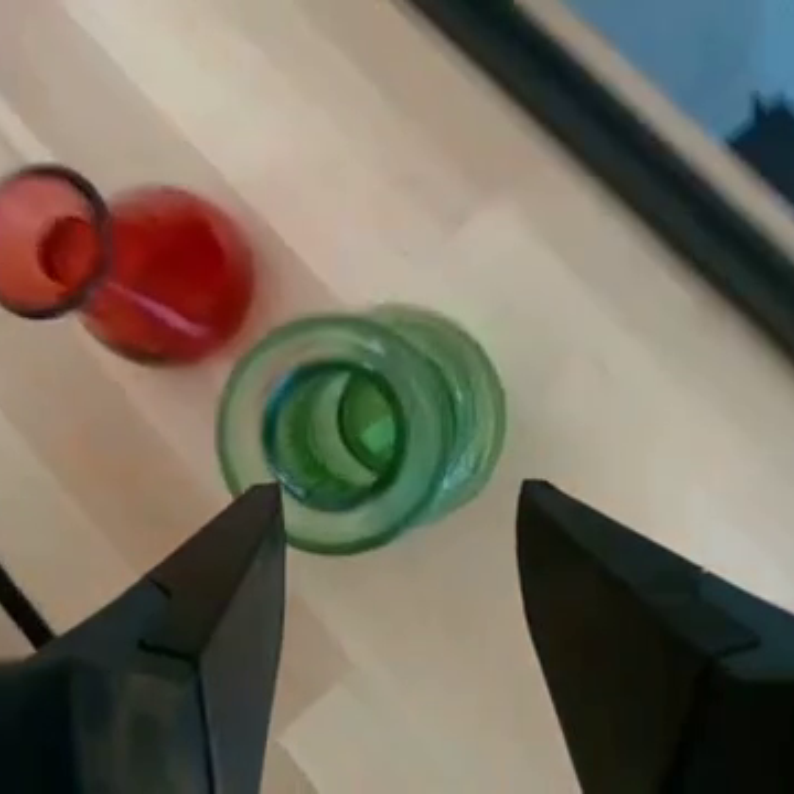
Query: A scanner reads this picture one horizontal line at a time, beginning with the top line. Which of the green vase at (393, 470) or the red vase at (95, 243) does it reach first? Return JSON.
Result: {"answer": "the red vase"}
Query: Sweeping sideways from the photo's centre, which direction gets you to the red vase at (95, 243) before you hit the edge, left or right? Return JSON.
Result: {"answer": "left"}
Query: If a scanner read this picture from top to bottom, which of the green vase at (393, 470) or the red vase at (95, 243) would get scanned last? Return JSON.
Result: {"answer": "the green vase"}
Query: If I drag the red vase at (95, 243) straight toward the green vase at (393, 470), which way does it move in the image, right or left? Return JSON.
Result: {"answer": "right"}
